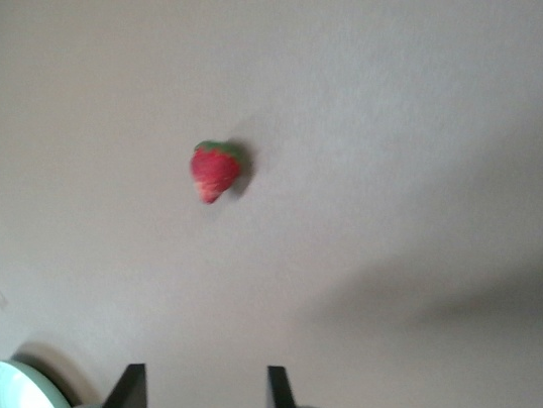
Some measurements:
need to line up on the mint-green plate near x=12, y=391, how much each way
No need to be exact. Answer in a sentence. The sideways and vertical offset from the gripper's axis to the mint-green plate near x=12, y=391 is 26 cm left and 16 cm down.
Quick one: fingertip distance to the red strawberry near x=214, y=162? No need to be exact. Answer in a sentence. The distance from the fingertips to the red strawberry near x=214, y=162 is 14 cm.
How far must the jaws travel forward to reach the level of the mint-green plate near x=12, y=391? No need to be exact. Answer in a sentence. The fingertips would draw level with the mint-green plate near x=12, y=391 after a forward move of 31 cm.
